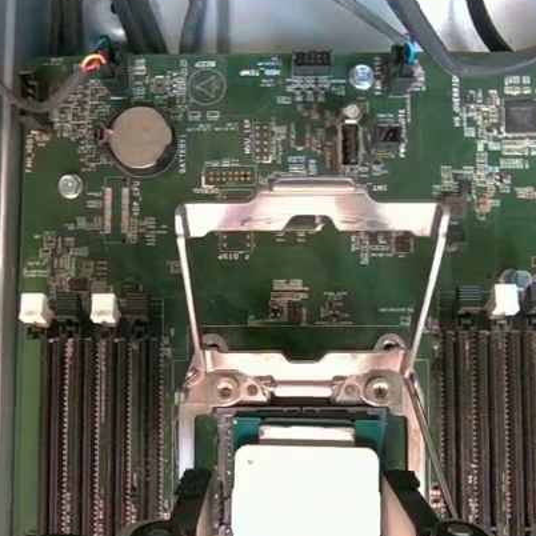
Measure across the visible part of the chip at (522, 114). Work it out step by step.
Actual size ≈ 1.1 cm
Edges: (522, 99), (522, 134)
Size in the image = 134 - 99 = 35 px
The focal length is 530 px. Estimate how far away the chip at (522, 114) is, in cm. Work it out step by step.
Depth = focal length × actual size / size in the image = 530 × 1.1 / 35 = 16.7 cm
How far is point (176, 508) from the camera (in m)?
0.122
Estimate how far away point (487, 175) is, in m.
0.169
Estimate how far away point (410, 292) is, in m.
0.167
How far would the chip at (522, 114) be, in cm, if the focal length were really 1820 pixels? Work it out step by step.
Depth = focal length × actual size / size in the image = 1820 × 1.1 / 35 = 57.2 cm
